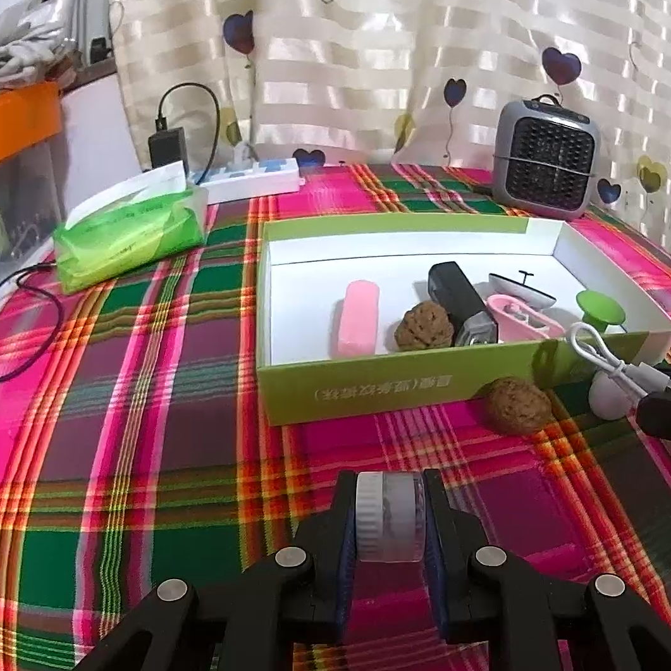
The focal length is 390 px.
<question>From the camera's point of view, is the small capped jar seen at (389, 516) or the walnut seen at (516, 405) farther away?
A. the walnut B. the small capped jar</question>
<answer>A</answer>
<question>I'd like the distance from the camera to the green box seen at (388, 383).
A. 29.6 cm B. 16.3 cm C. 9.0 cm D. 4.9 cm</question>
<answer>B</answer>
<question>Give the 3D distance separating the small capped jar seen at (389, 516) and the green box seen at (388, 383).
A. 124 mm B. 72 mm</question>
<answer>B</answer>
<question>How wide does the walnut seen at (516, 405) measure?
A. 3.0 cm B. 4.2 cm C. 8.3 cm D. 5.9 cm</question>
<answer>A</answer>
